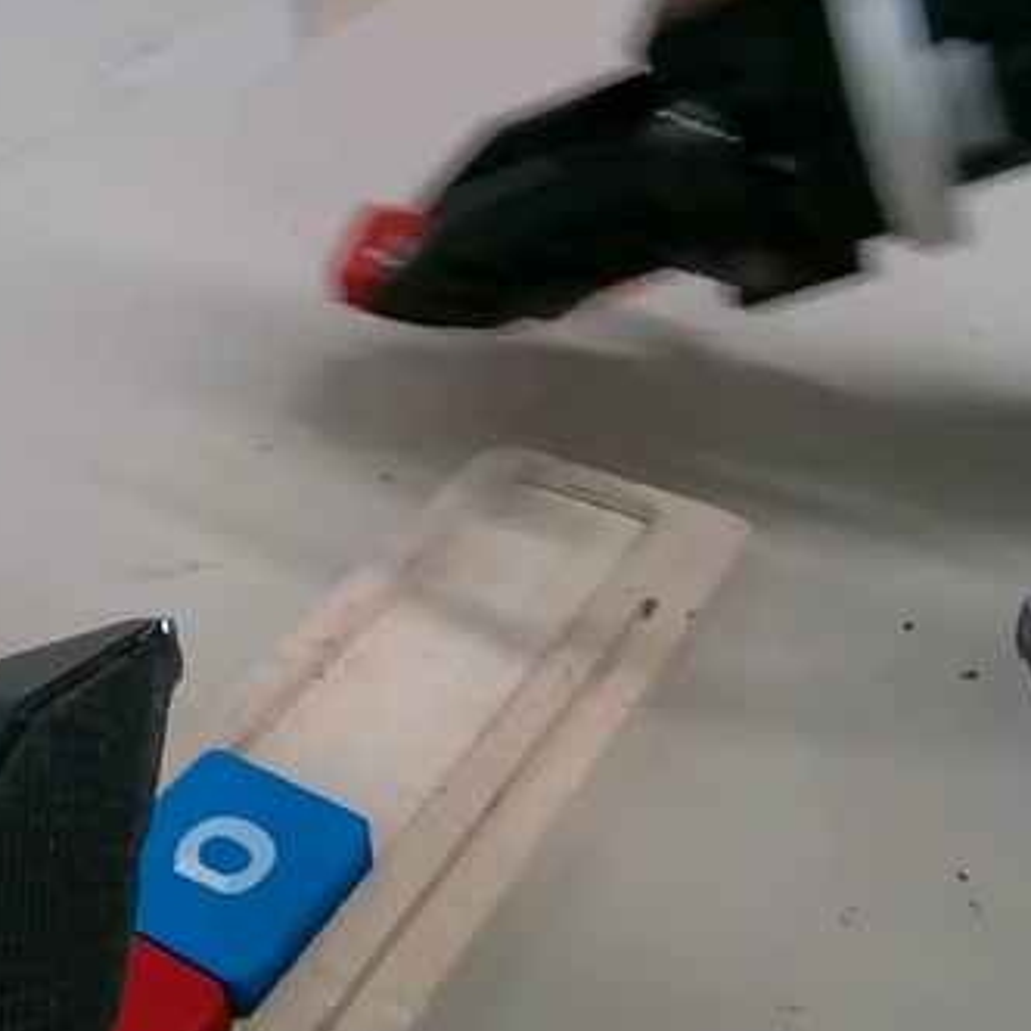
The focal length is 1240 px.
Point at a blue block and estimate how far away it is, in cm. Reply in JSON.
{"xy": [253, 861], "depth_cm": 16.6}
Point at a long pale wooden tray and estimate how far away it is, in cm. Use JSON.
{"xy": [451, 694], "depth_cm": 20.5}
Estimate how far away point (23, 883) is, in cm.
7.1
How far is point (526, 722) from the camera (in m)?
0.199
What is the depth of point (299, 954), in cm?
16.1
